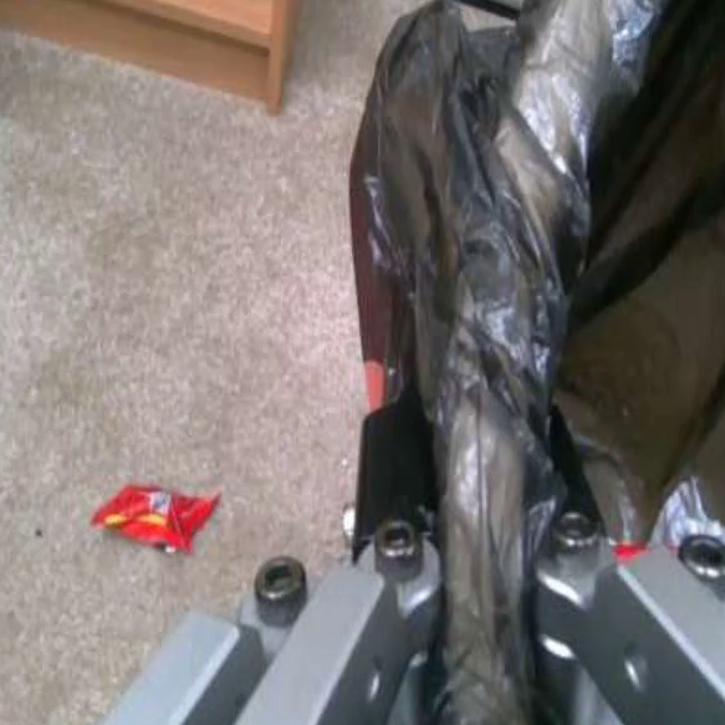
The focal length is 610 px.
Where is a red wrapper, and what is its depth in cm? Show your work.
Position in the image: (157, 515)
Edges: (94, 511), (206, 523)
Size in pixels = sqrt((206 - 94)^2 + (523 - 511)^2) = 113 px
Real size ≈ 7.6 cm
Depth = focal length * real size / size in pixels = 610 * 7.6 / 113 = 41.0 cm
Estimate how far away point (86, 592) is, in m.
0.403
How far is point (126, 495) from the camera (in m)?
0.433
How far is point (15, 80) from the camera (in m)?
0.614
